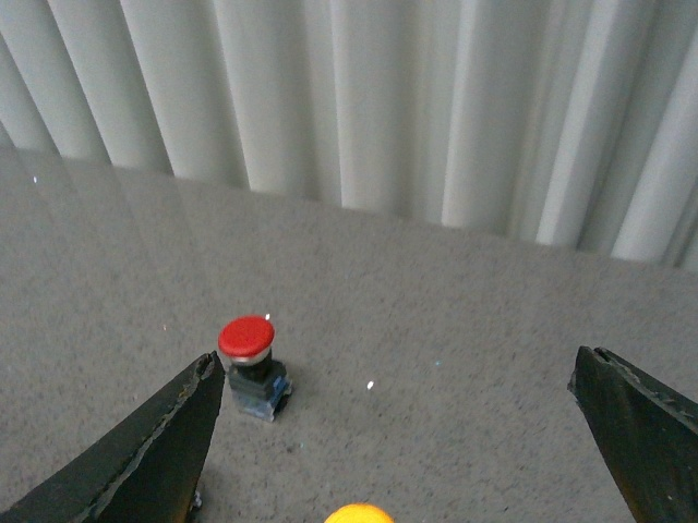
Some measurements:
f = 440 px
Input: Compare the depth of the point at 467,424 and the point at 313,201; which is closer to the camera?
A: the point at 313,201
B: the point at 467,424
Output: B
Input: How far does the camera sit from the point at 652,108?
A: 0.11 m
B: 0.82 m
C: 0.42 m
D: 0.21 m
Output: C
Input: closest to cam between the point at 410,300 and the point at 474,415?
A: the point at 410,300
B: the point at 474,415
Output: B
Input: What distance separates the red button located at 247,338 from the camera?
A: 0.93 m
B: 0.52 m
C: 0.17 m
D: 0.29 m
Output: D
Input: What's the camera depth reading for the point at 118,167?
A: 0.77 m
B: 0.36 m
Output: A
